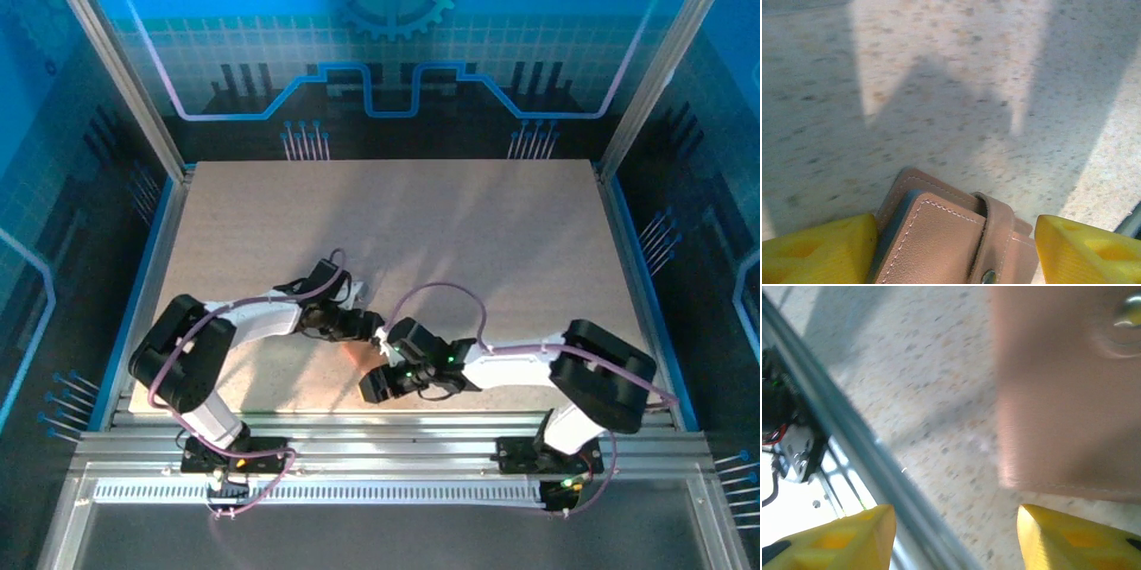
Question: Could you tell me how far to the left or right the metal rail near (880, 457) is from the fingers in millimeters? Digits only. Count right as positive.
Answer: -56

Question: how far till the fingertips are even with the holder near (1058, 392)
(Unit: millimeters) Digits only.
Answer: 24

Question: how far is the holder near (1058, 392) off the gripper line vertically in the hand cam
(Unit: millimeters) Digits only. Count up as positive.
Answer: +44

Question: What's the z-distance of the metal rail near (880, 457) from the camera in millimeters? Digits only.
Answer: 175

Question: How far left or right of the fingertips is the holder near (1058, 392) in millimeters? Digits only. Positive means right.
Answer: +42

